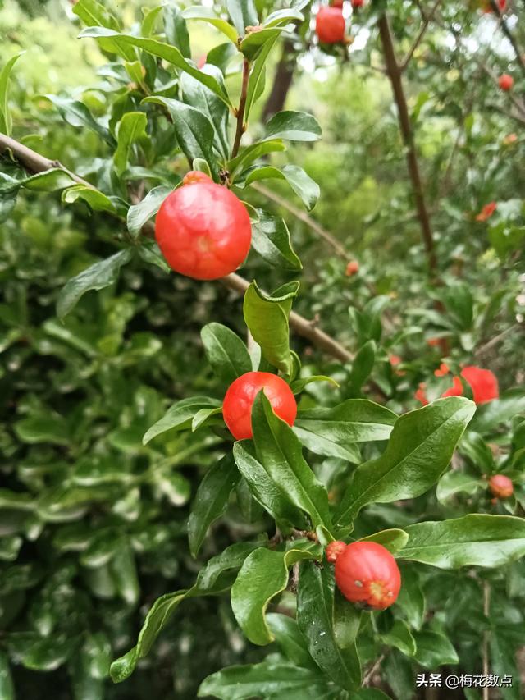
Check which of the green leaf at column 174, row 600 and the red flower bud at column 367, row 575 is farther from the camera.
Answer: The green leaf.
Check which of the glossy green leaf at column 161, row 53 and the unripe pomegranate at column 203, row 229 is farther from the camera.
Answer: The glossy green leaf.
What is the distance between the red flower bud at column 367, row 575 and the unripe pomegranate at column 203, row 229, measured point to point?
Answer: About 0.104 meters.
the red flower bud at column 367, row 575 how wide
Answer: About 0.017 meters.
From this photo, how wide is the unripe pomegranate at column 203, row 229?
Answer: About 0.027 meters.
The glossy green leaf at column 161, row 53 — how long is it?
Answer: About 0.050 meters.
